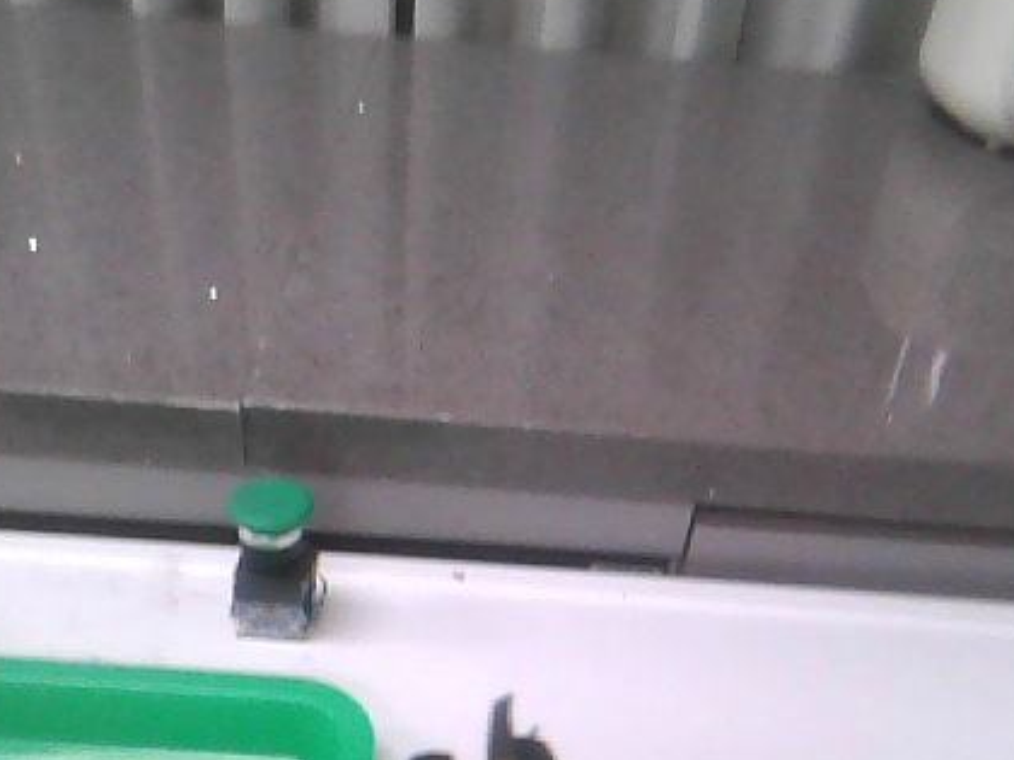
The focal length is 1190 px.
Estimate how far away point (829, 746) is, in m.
0.54
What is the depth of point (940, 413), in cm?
59.8
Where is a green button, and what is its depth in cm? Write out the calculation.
Position in the image: (266, 505)
Edge pixels: (228, 506), (312, 506)
Apparent size = 312 - 228 = 84 px
Physical size ≈ 3.7 cm
Depth = focal length * physical size / apparent size = 1190 * 3.7 / 84 = 52.4 cm
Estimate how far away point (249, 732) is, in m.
0.50
